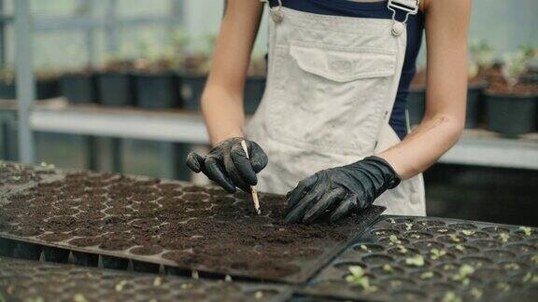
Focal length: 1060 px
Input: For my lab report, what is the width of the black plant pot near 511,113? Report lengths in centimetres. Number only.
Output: 11.9
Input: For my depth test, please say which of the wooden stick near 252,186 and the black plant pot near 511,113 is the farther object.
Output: black plant pot
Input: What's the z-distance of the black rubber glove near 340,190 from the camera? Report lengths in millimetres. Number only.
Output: 1659
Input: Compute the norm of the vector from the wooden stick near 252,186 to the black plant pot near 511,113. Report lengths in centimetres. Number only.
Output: 109.6
